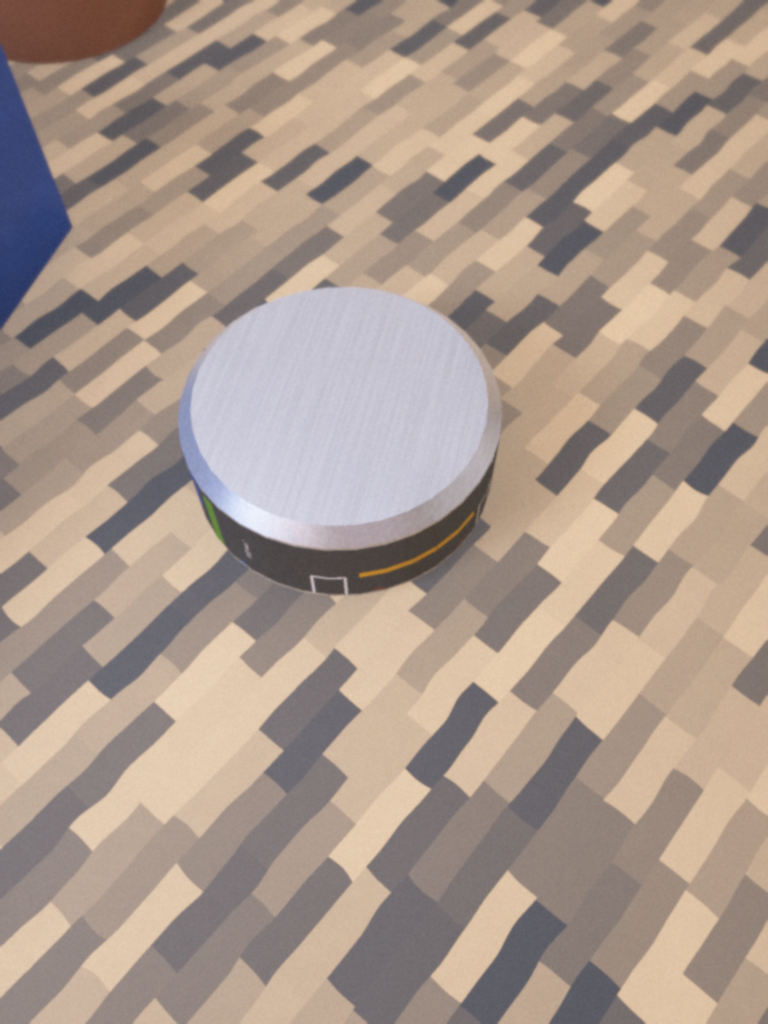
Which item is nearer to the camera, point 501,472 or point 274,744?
point 274,744

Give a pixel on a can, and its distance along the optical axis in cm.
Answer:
[341,439], 22.3 cm

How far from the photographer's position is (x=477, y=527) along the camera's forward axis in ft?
0.821

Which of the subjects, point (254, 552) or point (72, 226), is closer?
point (254, 552)

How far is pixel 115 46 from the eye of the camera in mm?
362

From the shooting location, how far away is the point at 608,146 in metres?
0.332

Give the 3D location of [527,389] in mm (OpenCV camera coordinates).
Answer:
(45, -38, 275)

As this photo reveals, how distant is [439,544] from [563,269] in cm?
12.5

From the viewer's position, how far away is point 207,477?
0.219 meters

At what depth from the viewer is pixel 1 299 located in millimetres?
284

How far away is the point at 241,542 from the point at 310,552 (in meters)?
0.022

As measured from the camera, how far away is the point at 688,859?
0.675 feet

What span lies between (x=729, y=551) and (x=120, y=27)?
311mm

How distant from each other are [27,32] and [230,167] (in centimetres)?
10.5

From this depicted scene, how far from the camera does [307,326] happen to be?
0.793ft

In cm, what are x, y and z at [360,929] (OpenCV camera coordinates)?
(-0.5, 9.4, 19.8)

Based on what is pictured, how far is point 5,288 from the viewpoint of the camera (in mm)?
284

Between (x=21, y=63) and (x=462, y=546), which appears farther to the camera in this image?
(x=21, y=63)
